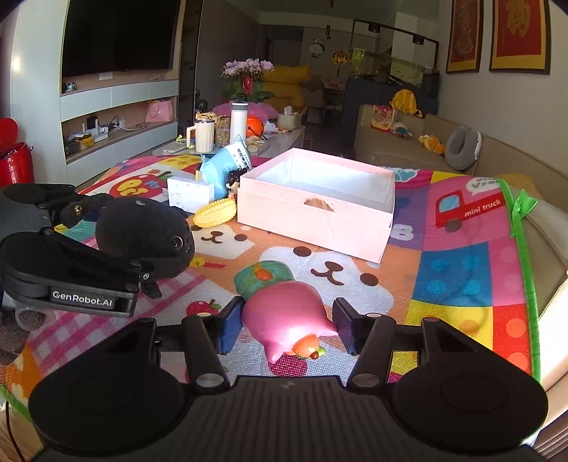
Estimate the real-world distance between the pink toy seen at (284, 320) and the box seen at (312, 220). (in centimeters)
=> approximately 21.8 cm
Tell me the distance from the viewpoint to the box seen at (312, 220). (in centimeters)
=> approximately 32.2 cm
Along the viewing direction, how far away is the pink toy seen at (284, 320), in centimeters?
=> approximately 11.5 cm
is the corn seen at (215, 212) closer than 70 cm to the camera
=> yes
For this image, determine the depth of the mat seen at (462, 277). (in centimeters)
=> approximately 26.6 cm
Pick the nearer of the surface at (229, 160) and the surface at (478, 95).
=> the surface at (229, 160)
